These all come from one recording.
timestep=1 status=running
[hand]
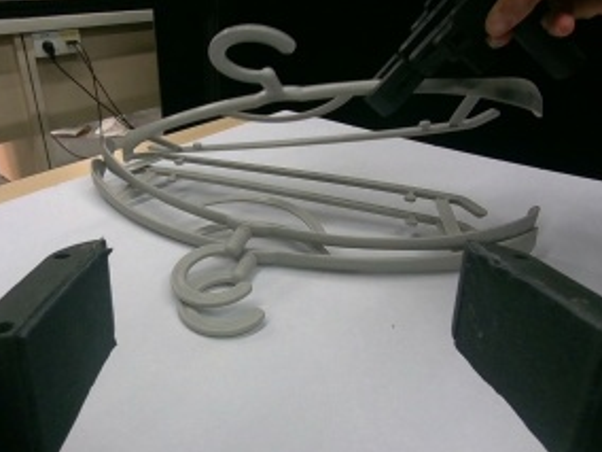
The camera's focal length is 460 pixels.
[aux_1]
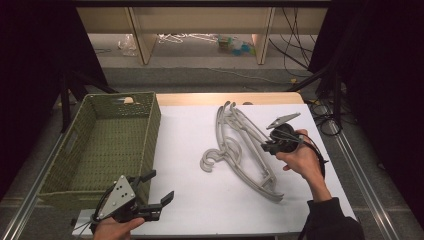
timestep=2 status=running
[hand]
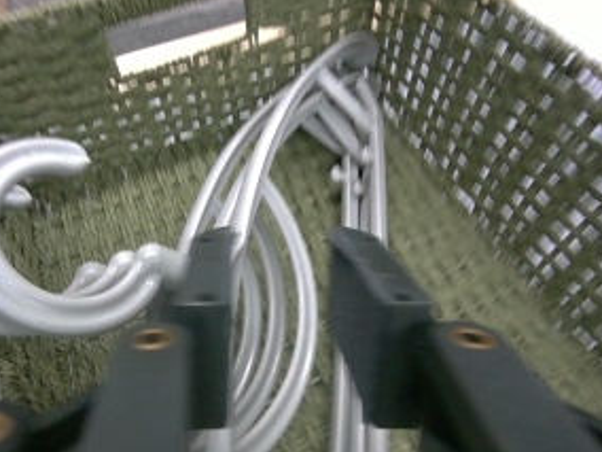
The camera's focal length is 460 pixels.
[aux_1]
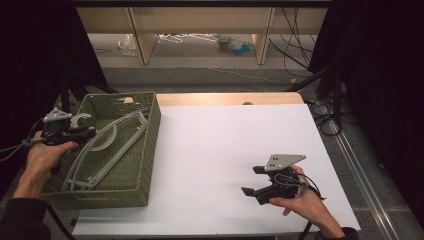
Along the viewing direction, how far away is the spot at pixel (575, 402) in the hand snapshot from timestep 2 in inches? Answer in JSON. {"value_in": 9.2}
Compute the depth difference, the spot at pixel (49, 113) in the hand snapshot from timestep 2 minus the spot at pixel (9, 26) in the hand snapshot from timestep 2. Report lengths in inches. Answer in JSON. {"value_in": 1.6}
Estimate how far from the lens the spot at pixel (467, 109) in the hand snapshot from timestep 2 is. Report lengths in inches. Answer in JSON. {"value_in": 10.3}
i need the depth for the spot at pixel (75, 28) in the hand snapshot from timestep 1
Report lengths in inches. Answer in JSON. {"value_in": 58.9}
